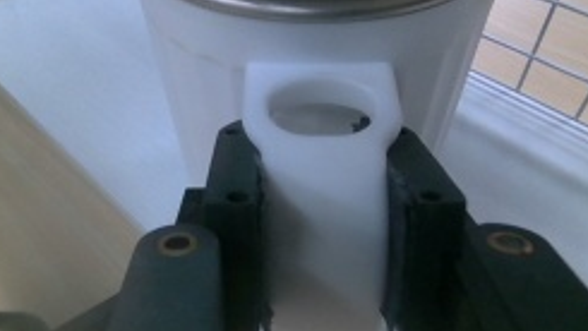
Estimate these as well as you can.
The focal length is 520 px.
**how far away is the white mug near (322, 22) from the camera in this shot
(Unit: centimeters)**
7.6 cm

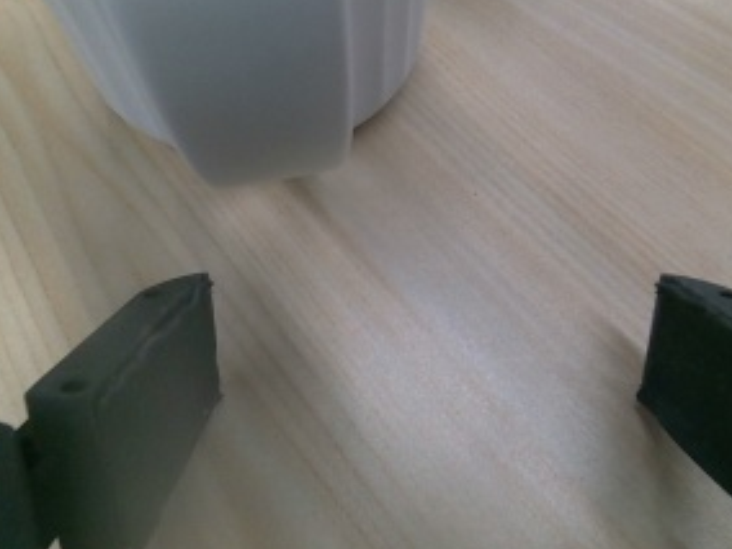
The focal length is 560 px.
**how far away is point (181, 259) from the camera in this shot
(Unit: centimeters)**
11.8 cm

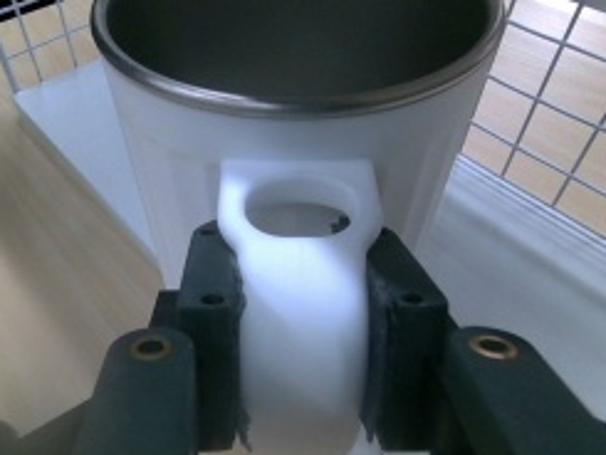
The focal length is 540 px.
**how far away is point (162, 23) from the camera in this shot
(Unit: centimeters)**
13.1 cm

